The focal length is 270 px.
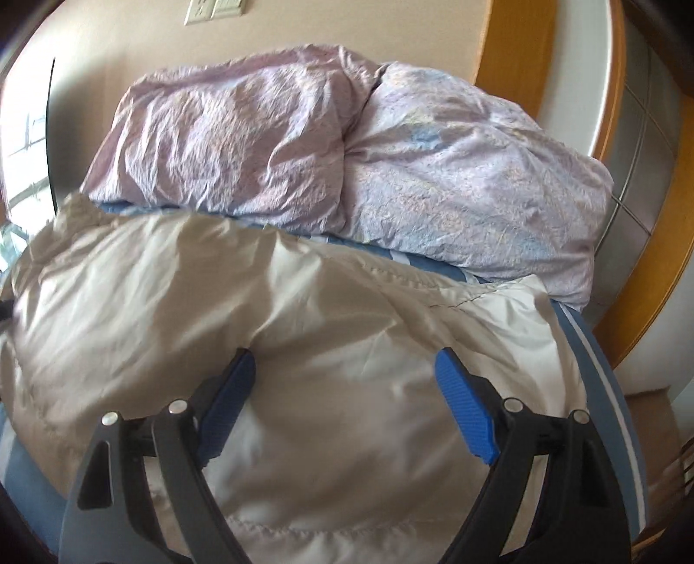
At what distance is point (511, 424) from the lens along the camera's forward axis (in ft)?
0.20

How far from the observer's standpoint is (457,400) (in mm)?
88

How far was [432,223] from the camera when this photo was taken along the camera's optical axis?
38.0 centimetres

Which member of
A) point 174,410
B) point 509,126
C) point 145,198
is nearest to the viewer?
point 174,410

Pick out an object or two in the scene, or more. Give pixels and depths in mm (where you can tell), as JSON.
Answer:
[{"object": "jacket", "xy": [277, 347]}, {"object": "crumpled lilac quilt", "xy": [347, 152], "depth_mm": 412}, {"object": "wall", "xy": [129, 39]}]

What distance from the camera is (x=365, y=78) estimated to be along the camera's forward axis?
0.35 meters

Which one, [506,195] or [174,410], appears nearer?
[174,410]

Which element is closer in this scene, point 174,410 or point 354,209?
point 174,410

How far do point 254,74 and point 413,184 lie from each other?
1.128 ft

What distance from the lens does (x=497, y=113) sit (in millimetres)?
315

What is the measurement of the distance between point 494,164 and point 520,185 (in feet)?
0.18

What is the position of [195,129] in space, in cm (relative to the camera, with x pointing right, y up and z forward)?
(-25.3, 26.2, 34.2)

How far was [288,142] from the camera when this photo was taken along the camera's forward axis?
13.94 inches

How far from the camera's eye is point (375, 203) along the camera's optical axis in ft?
1.28

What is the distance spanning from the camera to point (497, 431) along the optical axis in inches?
2.42

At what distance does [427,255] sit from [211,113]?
1.432 ft

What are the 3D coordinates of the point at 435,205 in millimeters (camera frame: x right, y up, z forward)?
(135, 117, 370)

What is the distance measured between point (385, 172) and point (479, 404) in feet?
1.24
